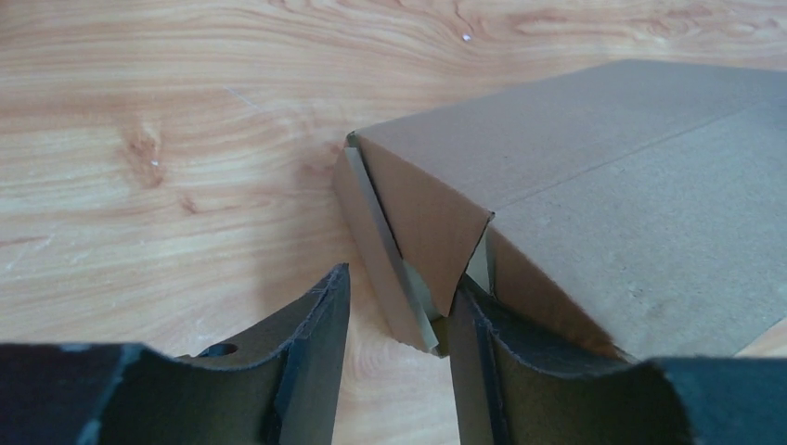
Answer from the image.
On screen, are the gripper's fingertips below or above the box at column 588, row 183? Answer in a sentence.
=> In the picture, the gripper's fingertips are below the box at column 588, row 183.
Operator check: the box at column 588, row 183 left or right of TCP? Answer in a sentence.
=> To grasp the box, the jaws have to slide right.
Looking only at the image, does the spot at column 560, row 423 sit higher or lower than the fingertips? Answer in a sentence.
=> In the image, the spot at column 560, row 423 appears lower than the fingertips.
